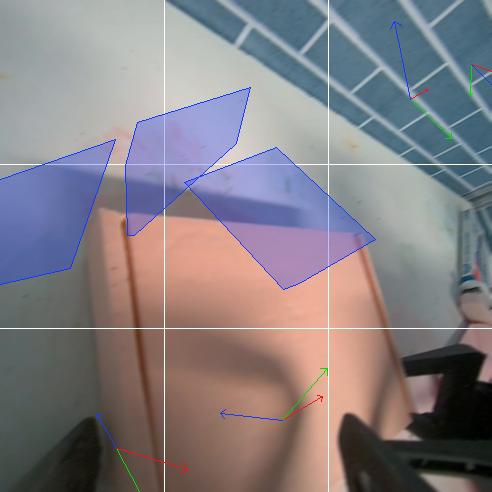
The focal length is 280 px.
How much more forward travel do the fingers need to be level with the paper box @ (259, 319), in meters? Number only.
0.027
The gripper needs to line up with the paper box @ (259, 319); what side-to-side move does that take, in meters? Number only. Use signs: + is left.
-0.018
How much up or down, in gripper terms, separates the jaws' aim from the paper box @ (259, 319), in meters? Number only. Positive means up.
0.022
